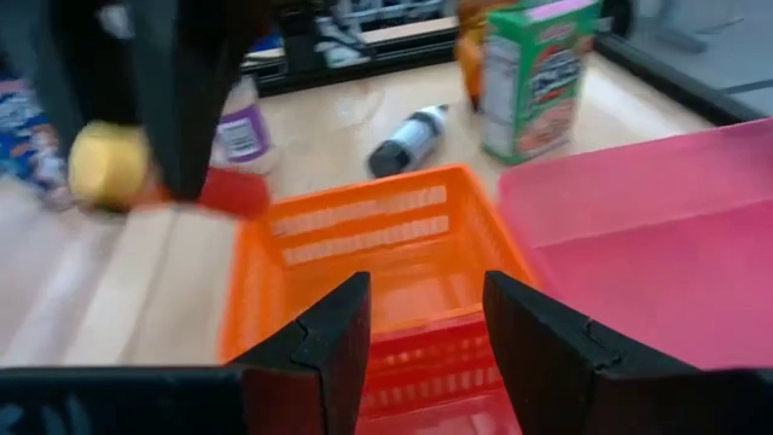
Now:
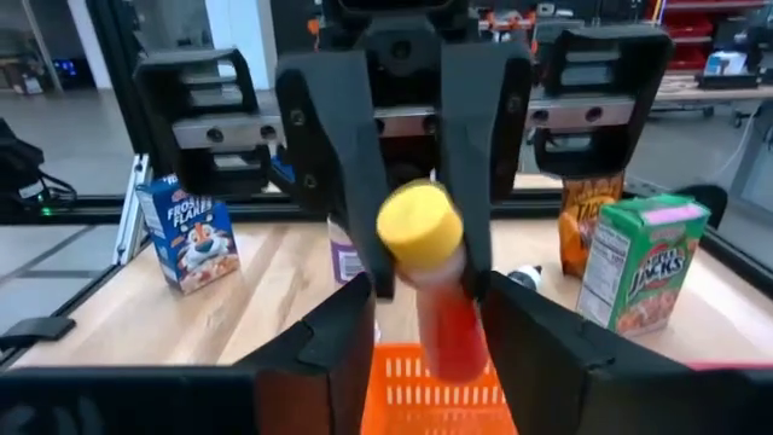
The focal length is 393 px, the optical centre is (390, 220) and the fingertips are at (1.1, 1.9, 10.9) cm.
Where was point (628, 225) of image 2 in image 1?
[515, 28]
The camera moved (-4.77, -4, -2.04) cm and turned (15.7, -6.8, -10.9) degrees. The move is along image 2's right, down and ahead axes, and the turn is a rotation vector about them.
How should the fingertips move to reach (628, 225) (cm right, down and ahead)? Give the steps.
In image 1: (515, 28)
Lens distortion: small
With the camera's turn undone = (515, 28) rotated by (-15.7, 6.8, 10.9) degrees = (579, 171)
Parallax in y = 171 - 225 = -54 px
Pixels from centre = 171 - 220 = -49 px
Depth = (focal length * move down - pixels from centre * move ahead) / parallax = (393 * (-4) - (-49) * (-2.04)) / (-54) = (-1572 - 99.96) / (-54) = -1671.96 / (-54) = 31.0 cm
Right of the camera: about 19.1 cm
Down from the camera: about 0.4 cm
Offset = (right, down, depth) - fingertips = (19.1, 0.4, 31.0) - (1.1, 1.9, 10.9) = (18.0, -1.5, 20.1) cm
Between the fingers? no
